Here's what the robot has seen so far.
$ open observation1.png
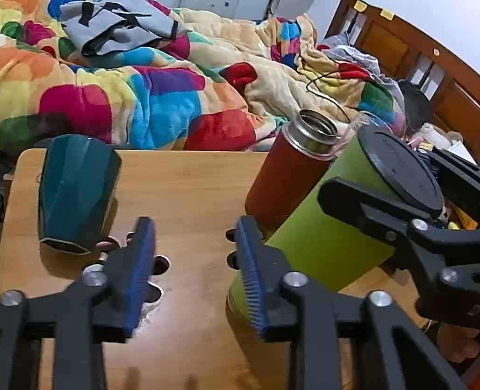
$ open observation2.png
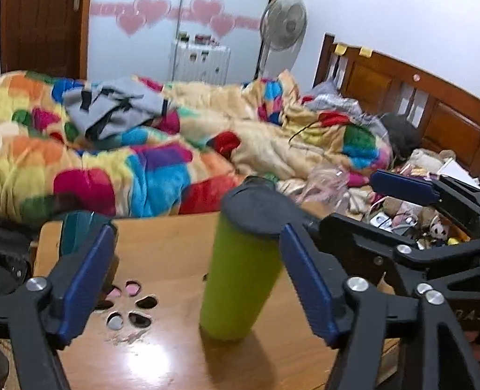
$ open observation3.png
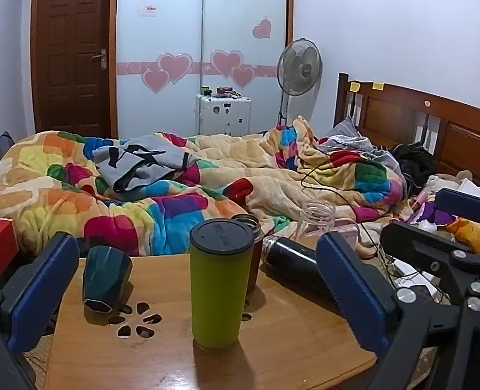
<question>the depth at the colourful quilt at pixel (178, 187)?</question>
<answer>approx. 87.2 cm</answer>
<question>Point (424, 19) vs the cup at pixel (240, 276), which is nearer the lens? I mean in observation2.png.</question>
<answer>the cup at pixel (240, 276)</answer>
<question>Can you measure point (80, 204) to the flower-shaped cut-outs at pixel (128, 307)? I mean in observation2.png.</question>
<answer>approx. 31.2 cm</answer>
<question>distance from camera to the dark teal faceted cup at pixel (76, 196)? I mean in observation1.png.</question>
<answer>approx. 19.3 cm</answer>
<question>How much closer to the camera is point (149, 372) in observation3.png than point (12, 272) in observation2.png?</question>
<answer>11.7 cm</answer>
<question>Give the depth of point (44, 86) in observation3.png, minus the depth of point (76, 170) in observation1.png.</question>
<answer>201.0 cm</answer>
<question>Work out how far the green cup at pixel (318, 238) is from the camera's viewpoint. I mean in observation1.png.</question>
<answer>approx. 15.0 cm</answer>
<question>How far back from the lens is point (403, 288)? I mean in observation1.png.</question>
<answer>approx. 33.2 cm</answer>
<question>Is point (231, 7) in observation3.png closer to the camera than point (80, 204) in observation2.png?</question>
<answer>no</answer>
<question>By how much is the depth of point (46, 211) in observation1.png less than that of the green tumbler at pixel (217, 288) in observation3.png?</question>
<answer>9.9 cm</answer>
